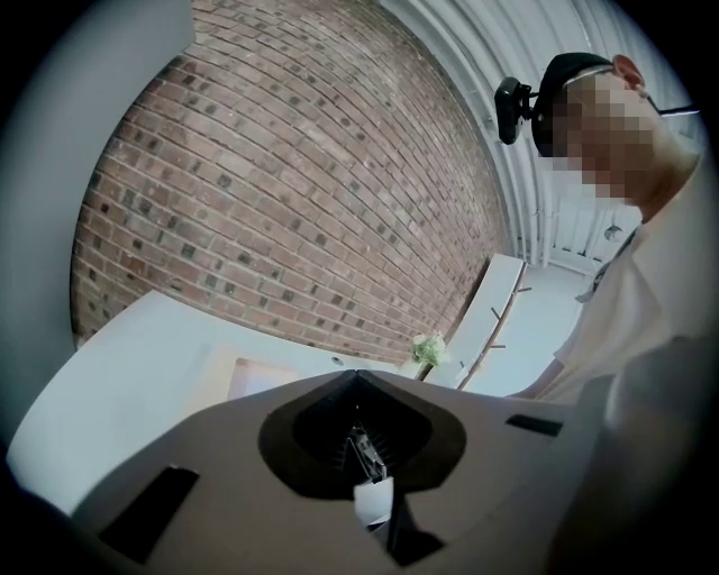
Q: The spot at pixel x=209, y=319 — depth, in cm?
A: 43.0 centimeters
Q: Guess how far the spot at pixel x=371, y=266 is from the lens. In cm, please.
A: 71.0 centimeters
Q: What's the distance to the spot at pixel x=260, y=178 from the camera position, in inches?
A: 16.1 inches
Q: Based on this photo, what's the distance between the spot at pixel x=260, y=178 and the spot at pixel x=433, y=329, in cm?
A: 129.4 centimeters
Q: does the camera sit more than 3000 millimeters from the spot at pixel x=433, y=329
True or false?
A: false
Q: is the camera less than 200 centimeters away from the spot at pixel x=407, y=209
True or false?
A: true
